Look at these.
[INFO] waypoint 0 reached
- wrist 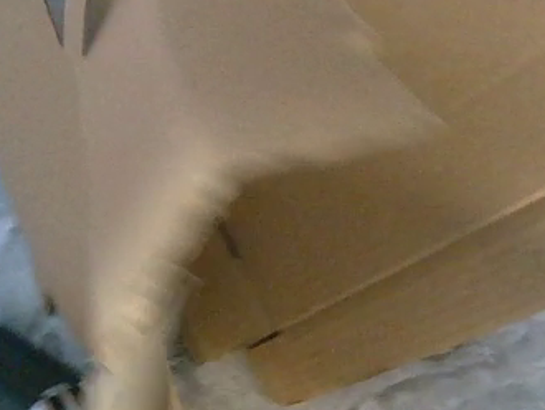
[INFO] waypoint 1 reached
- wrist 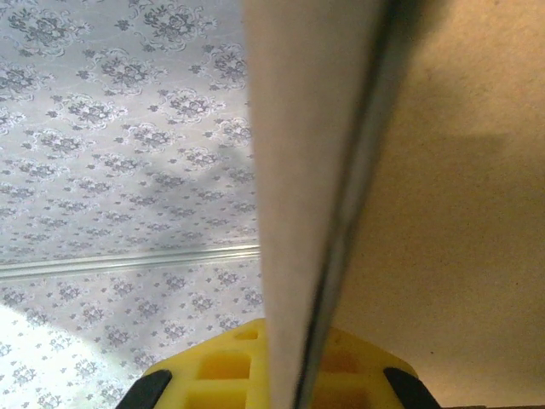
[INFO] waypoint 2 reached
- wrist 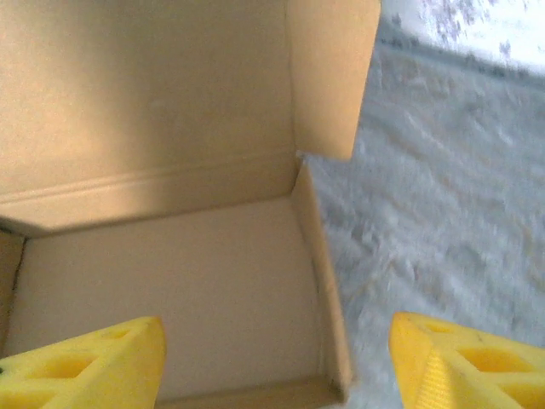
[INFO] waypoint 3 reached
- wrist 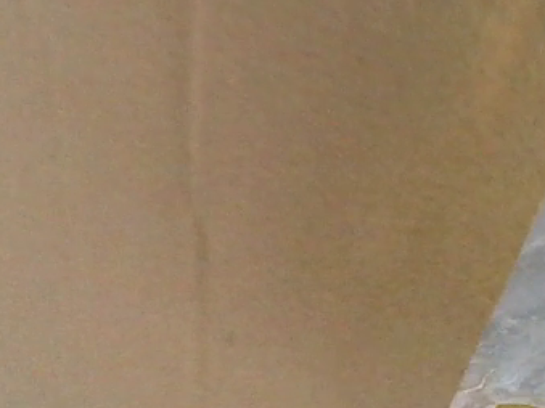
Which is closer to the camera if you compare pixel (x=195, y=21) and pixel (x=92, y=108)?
pixel (x=195, y=21)
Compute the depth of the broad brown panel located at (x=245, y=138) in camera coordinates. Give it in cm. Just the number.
16.3
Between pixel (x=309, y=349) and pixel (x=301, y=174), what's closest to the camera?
pixel (x=301, y=174)
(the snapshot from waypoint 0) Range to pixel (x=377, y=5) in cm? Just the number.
31.8
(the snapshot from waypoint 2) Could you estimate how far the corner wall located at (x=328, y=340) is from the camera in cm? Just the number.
24.3
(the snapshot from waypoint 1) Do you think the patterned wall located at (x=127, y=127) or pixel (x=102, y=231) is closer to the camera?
patterned wall located at (x=127, y=127)
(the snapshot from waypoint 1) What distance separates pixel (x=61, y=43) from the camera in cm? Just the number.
34.9
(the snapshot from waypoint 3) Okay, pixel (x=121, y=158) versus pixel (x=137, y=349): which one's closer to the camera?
pixel (x=121, y=158)
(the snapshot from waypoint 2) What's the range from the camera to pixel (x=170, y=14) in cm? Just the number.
15.8
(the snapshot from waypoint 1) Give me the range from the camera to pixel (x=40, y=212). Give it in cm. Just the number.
63.0
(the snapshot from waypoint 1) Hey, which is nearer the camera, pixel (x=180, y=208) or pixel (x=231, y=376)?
pixel (x=231, y=376)
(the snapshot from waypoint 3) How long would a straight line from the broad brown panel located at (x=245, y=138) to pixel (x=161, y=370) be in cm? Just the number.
10.0
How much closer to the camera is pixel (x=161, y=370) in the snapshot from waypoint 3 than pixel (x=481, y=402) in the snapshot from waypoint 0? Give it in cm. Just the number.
9.6
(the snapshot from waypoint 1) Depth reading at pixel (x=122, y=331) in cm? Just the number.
77.4
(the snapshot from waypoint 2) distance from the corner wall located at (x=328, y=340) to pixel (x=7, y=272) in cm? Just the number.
28.4
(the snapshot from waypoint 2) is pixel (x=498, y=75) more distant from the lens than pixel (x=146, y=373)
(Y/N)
Y
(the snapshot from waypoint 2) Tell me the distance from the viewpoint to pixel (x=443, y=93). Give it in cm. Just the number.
34.1
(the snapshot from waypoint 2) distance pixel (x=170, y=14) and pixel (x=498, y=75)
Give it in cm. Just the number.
34.0
